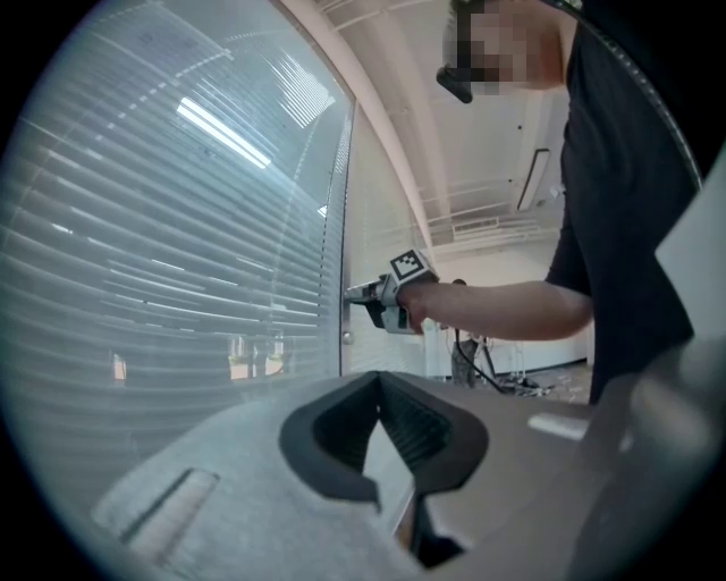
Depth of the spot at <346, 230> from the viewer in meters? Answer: 0.467
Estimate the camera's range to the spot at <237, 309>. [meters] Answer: 0.217
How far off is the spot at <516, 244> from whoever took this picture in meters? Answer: 2.799
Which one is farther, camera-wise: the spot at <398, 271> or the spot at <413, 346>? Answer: spot at <413, 346>
